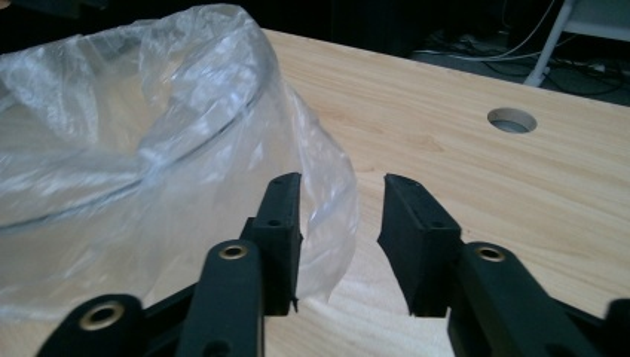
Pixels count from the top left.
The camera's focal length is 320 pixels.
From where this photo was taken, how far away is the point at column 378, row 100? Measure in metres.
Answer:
Roughly 0.411 metres
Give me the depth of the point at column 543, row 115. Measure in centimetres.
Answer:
Roughly 36.2 centimetres
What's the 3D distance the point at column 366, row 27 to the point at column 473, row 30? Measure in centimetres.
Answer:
Roughly 81.6 centimetres
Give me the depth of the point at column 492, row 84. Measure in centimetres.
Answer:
Roughly 41.6 centimetres
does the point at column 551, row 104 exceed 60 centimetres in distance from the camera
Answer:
No
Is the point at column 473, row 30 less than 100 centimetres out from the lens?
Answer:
No
